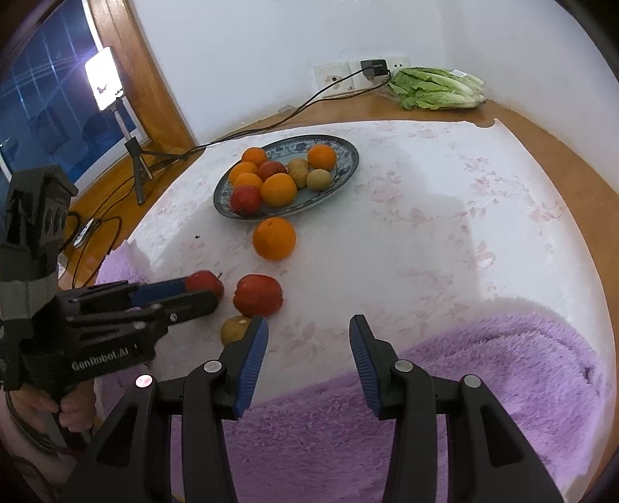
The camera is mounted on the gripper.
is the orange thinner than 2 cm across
no
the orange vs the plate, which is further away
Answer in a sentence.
Of the orange and the plate, the camera is farther from the plate.
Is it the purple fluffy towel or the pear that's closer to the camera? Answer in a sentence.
Of the purple fluffy towel and the pear, nearest the camera position is the purple fluffy towel.
